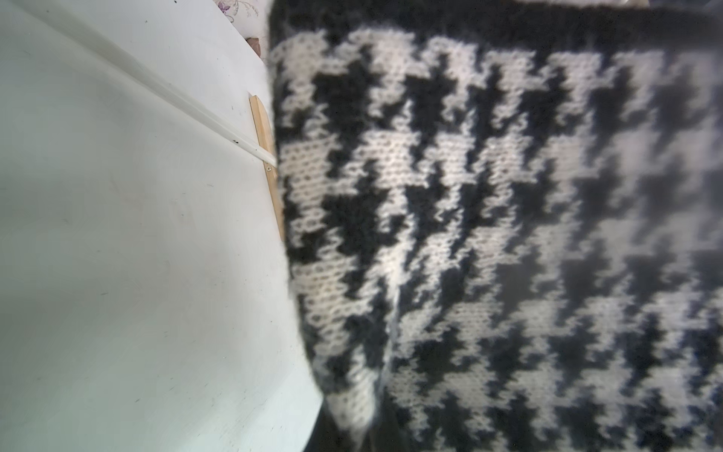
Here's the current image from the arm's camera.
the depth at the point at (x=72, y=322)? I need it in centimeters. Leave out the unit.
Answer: 12.7
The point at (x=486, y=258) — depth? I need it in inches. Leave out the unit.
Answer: 3.2
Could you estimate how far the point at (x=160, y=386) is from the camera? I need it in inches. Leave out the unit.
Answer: 6.2
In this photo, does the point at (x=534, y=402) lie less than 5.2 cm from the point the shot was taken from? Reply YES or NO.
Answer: NO
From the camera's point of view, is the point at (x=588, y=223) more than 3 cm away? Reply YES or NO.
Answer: YES
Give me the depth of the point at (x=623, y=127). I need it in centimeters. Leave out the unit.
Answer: 7.4
